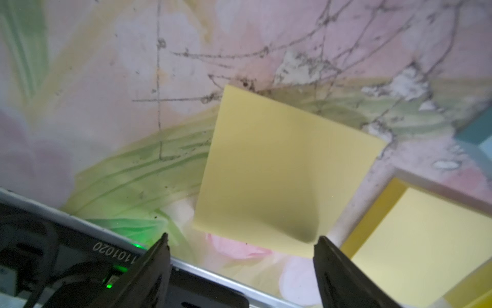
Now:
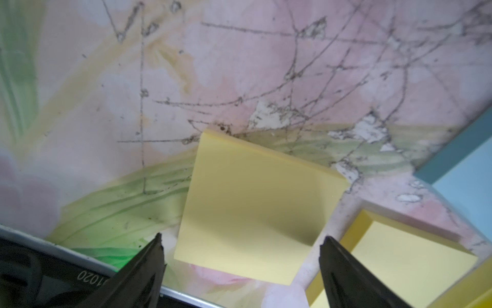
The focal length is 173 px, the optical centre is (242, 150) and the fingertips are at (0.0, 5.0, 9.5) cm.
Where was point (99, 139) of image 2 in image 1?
[113, 98]
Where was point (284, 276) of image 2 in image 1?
[305, 249]
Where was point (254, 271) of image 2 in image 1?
[275, 243]
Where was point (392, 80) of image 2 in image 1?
[440, 23]
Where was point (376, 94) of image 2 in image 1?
[420, 41]
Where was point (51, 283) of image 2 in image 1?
[68, 253]
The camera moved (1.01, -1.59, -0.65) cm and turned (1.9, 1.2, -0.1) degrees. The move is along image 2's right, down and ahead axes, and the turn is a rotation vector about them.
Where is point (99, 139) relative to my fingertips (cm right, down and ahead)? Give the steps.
Match in image 1: (113, 98)
Lens distortion: small
With the camera's turn undone = (113, 98) rotated by (-1.9, -1.2, 0.1) degrees = (109, 103)
Parallax in y = 103 - 139 = -36 px
Pixels from centre = 103 - 150 = -47 px
Depth = (focal length × move down - pixels from centre × move ahead) / parallax = (173 × (-1.59) - (-47) × (-0.65)) / (-36) = (-275.07 - 30.55) / (-36) = -305.62 / (-36) = 8.5 cm
Right of the camera = (x - centre x) × depth / focal length = (99 - 242) × 8.5 / 173 = -7.0 cm
Down from the camera = (y - centre y) × depth / focal length = (139 - 150) × 8.5 / 173 = -0.5 cm
Offset = (right, down, depth) - fingertips = (-7.0, -0.5, 8.5) - (0.0, 5.0, 9.5) = (-7.0, -5.5, -1.0) cm
Is that point where the fingertips would close? no
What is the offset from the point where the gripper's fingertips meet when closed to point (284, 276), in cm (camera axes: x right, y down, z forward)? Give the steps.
Match in image 1: (305, 249)
Lens distortion: small, but non-square pixels can throw off triangulation
Depth by eye ≈ 11.1 cm
Right of the camera ≈ 2.7 cm
Down from the camera ≈ 7.6 cm
Offset = (right, down, depth) - fingertips = (2.7, 7.6, 11.1) - (0.0, 5.0, 9.5) = (2.7, 2.6, 1.6) cm
Is that point where the fingertips would close? no
